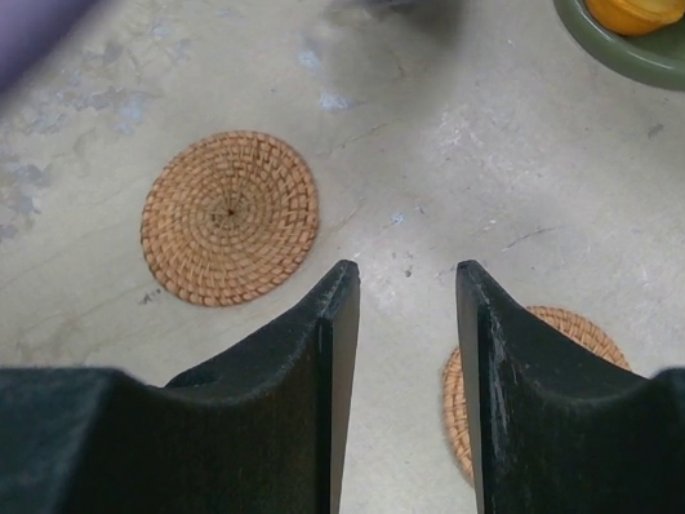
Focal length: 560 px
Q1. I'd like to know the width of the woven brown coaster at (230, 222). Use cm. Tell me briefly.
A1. Probably around 10.8cm.

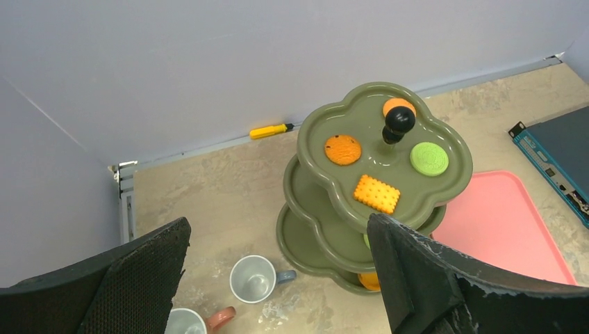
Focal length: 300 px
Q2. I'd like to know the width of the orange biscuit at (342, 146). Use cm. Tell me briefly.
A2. Probably around 4.3cm.

